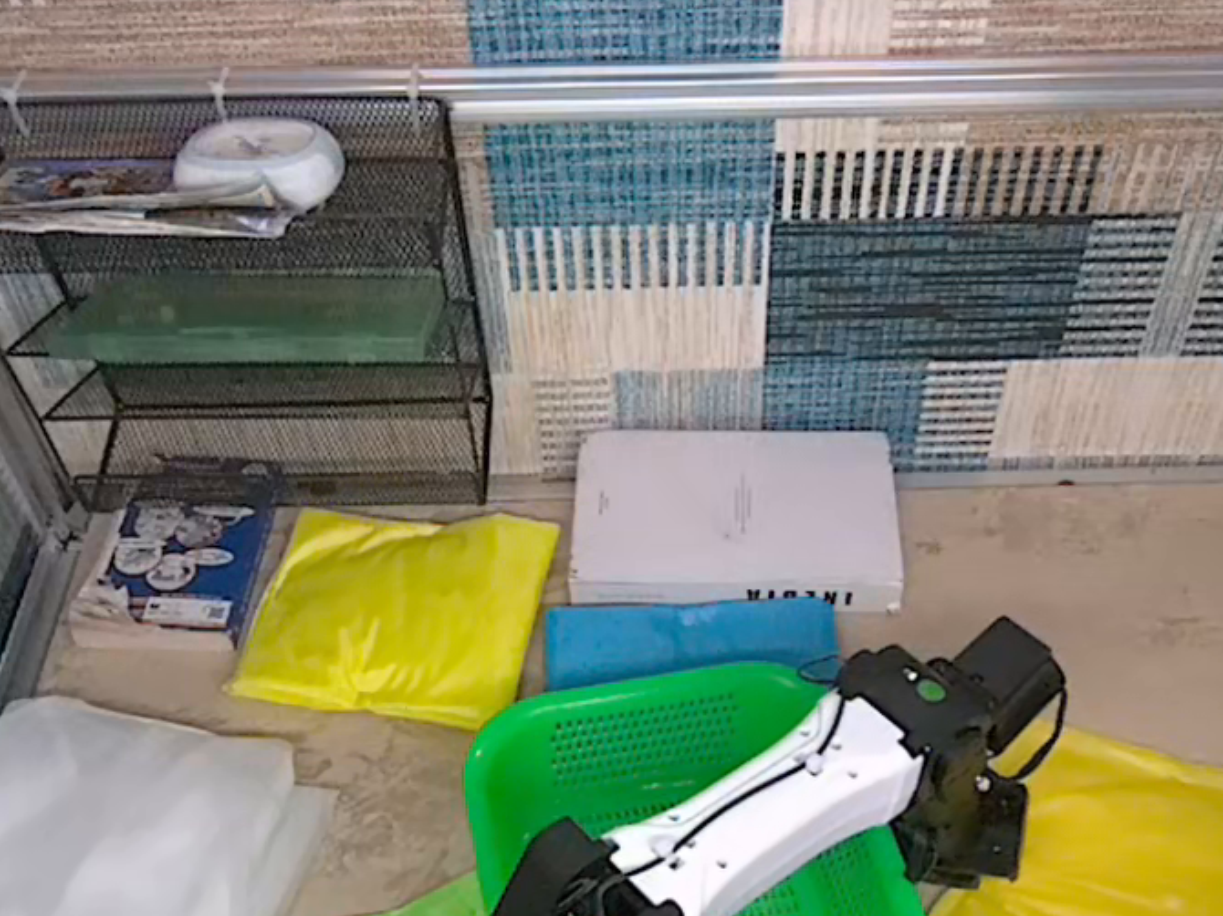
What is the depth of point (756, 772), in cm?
69.8
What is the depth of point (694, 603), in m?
1.13
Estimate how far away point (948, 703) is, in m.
0.75
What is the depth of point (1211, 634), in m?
1.13
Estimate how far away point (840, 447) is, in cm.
121.3
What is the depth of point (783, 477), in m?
1.20
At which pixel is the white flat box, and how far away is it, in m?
(658, 515), 1.161 m
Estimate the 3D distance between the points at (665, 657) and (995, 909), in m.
0.31
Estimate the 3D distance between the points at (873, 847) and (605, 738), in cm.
20.2
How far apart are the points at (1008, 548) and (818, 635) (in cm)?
20.6
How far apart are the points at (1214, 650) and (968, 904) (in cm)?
32.5
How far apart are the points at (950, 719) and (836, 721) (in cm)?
6.5
